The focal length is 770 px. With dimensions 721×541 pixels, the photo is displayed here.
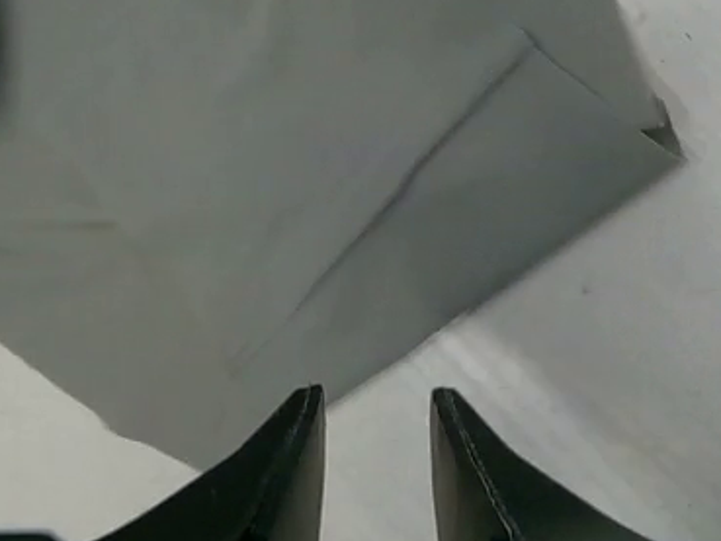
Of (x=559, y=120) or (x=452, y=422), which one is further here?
(x=559, y=120)

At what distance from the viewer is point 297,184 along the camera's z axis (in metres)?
0.207

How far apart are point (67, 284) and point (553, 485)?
0.622ft

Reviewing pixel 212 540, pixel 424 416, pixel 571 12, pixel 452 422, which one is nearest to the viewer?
pixel 212 540

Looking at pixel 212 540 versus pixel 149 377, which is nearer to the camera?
pixel 212 540

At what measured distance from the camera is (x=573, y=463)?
200 millimetres

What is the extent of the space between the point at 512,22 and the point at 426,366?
0.298ft

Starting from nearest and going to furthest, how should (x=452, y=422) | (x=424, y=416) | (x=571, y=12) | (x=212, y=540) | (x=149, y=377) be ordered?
1. (x=212, y=540)
2. (x=452, y=422)
3. (x=571, y=12)
4. (x=424, y=416)
5. (x=149, y=377)

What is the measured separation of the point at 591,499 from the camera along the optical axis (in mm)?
200

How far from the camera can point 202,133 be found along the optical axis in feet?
0.701

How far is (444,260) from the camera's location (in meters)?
0.199

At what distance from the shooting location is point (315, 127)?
202mm

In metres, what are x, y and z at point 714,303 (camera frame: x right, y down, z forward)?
(0.083, 0.008, 0.178)

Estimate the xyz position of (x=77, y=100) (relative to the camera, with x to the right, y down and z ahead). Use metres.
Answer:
(-0.082, -0.050, 0.224)

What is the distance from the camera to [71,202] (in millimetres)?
234

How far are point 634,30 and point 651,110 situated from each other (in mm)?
19

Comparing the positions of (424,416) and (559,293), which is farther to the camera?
(424,416)

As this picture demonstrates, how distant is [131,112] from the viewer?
0.719 feet

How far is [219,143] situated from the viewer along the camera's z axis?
21.2 cm

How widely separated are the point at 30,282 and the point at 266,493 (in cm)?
18.5

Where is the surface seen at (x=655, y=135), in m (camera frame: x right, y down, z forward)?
(0.068, -0.031, 0.174)

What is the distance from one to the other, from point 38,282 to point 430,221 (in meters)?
0.130
